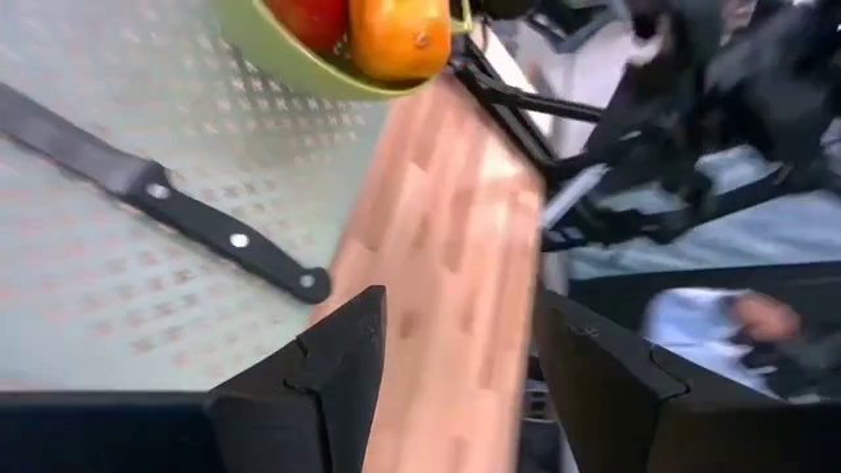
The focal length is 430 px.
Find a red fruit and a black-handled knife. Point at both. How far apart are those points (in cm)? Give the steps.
Red fruit: at (322, 32), depth ~ 19.6 cm
Black-handled knife: at (126, 175), depth ~ 17.7 cm
Offset in the image plane ~ 10.4 cm
Depth offset = 19.6 - 17.7 = 1.9 cm
Total distance = sqrt(offset in the image plane**2 + depth offset**2) = sqrt(10.4**2 + 1.9**2) = 10.6 cm
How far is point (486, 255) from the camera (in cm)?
63.7
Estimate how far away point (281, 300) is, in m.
0.218
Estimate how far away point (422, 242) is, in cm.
53.4
